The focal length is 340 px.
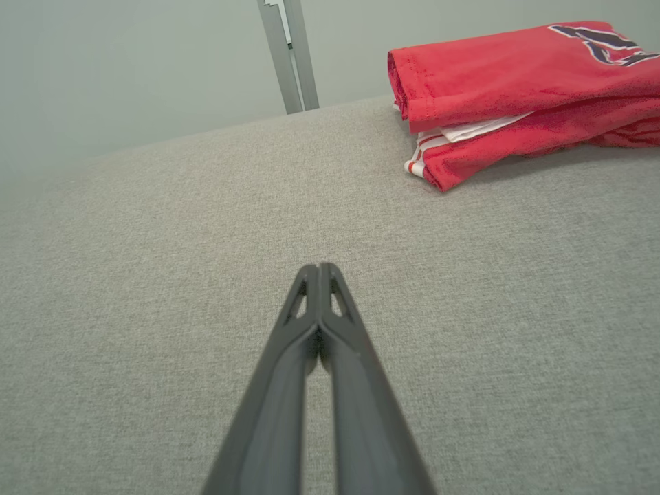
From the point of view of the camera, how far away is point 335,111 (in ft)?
1.385

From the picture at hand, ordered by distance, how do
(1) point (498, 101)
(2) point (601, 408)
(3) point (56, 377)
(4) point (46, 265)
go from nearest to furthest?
(2) point (601, 408) < (3) point (56, 377) < (1) point (498, 101) < (4) point (46, 265)

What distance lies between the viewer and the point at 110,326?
0.709 ft

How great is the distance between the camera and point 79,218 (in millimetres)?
318

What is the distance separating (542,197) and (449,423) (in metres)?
0.164

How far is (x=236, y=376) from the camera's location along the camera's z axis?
0.183 meters

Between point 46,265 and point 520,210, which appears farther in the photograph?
point 46,265

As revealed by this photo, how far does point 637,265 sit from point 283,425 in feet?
0.715

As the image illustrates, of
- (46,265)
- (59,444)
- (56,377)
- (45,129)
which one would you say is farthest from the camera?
(45,129)

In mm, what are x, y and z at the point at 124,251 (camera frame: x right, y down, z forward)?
(-169, 3, 267)

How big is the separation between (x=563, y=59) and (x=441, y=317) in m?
0.209

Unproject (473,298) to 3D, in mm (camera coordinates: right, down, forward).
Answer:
(78, 28, 193)

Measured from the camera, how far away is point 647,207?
21.8 cm

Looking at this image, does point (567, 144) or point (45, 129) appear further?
point (45, 129)

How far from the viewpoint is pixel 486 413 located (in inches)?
6.15

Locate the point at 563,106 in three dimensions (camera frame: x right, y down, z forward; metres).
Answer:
(0.157, -0.095, 0.236)

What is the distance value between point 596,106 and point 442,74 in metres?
0.116

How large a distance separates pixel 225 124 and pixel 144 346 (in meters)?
0.666

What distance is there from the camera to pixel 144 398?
181mm

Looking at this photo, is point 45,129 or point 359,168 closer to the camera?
point 359,168

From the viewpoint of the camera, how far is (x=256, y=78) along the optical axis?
0.704 m

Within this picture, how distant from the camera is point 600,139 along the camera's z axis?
0.862ft

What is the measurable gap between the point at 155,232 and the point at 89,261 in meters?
0.058
